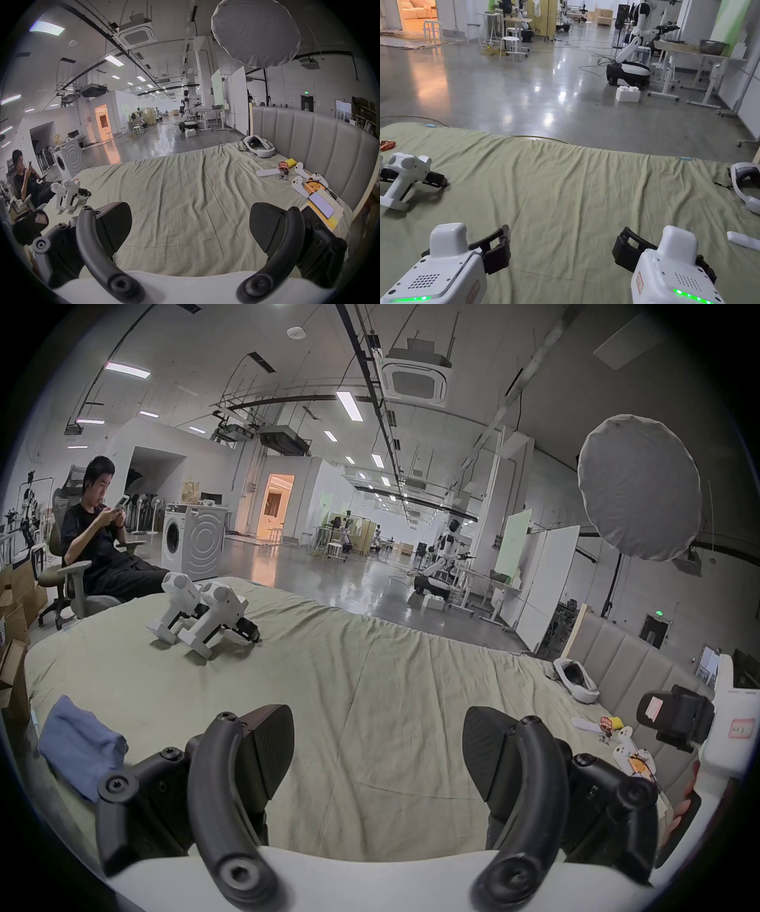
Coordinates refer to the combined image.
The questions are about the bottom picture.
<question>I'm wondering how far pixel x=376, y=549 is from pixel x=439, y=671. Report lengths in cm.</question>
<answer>627 cm</answer>
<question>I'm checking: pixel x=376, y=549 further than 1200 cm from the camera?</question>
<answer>no</answer>
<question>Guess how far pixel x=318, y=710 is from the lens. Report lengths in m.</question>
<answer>0.42 m</answer>
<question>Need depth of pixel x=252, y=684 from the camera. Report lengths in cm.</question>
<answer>43 cm</answer>
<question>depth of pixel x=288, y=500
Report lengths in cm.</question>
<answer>622 cm</answer>
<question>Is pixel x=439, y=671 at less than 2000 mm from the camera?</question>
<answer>yes</answer>
